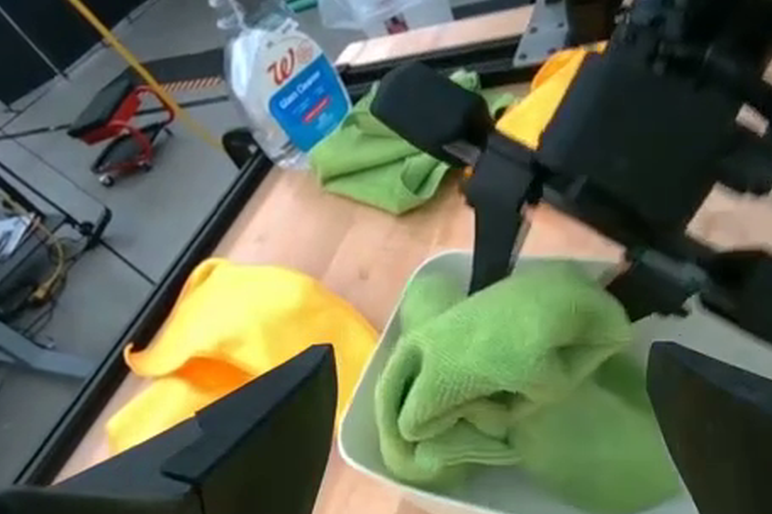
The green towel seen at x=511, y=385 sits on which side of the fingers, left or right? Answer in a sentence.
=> Aligning the TCP with the green towel seen at x=511, y=385 requires a shift to the right.
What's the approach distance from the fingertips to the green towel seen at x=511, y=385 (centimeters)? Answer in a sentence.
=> In the gripper's forward direction, the gap from the tips to the green towel seen at x=511, y=385 measures 8.9 centimeters.
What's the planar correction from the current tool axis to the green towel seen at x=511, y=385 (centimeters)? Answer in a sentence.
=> The sideways and vertical offset from the gripper's axis to the green towel seen at x=511, y=385 is 1.8 centimeters right and 5.5 centimeters down.
